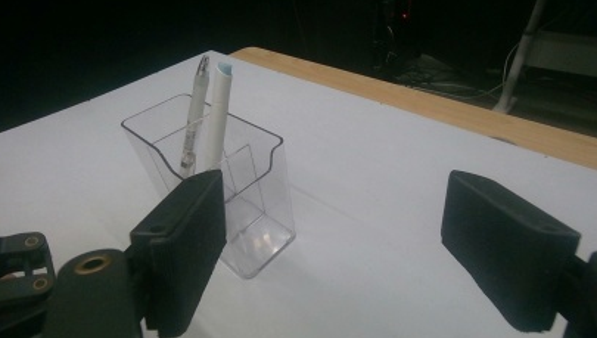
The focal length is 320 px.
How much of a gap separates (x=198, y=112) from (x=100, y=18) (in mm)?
789

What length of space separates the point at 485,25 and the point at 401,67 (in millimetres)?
569

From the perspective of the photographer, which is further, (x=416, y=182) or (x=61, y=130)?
(x=61, y=130)

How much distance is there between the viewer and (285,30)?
1.399m

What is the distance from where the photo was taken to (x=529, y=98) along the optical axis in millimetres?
1702

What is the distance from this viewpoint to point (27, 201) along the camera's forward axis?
0.343 metres

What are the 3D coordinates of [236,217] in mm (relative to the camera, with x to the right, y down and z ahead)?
(-40, 31, 206)

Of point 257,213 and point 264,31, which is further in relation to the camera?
point 264,31

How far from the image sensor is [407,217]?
0.289 meters

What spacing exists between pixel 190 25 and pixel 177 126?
917 millimetres

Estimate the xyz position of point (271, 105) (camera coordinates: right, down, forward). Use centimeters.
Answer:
(-3.8, -9.2, 46.5)

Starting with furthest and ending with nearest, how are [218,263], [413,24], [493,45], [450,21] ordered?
[413,24] > [450,21] > [493,45] > [218,263]

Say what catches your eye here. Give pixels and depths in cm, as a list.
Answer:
- white marker (218, 109): 24.2 cm
- pen (195, 115): 26.8 cm

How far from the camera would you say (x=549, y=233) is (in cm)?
6.2

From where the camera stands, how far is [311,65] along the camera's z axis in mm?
611

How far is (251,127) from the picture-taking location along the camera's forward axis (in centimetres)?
23.7

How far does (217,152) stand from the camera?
25.7 centimetres

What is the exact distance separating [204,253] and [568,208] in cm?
33.2
